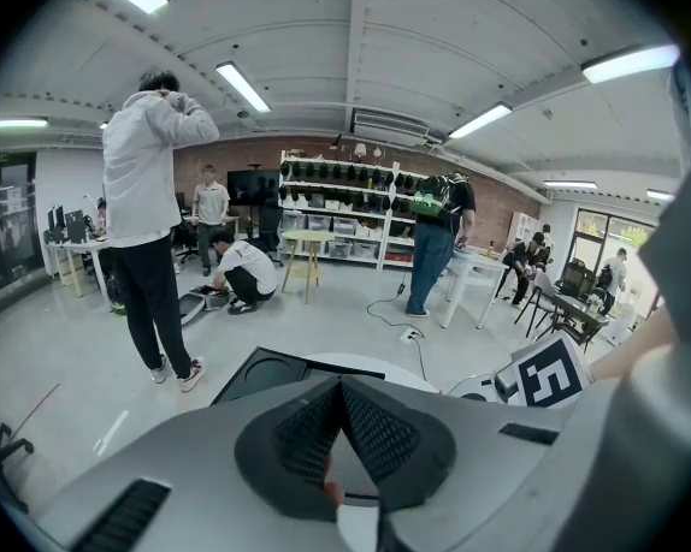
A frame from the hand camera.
Can you tell me which is farther away, point column 277, row 190 or point column 473, row 367? -> point column 277, row 190
Checking: how far is point column 234, row 144 from my camera right now in feet? -> 10.6
Point column 331, row 255 or point column 235, row 328, which one's closer? -> point column 235, row 328
From where the camera stands, is point column 454, row 367 or point column 471, row 149 closer? -> point column 454, row 367
Give an estimate of the distance between point column 473, row 367 and point column 234, row 144. Measure in feet. -> 18.3
I'm wondering how far point column 235, row 328 is from point column 277, row 190. Measure in feet. -> 9.2
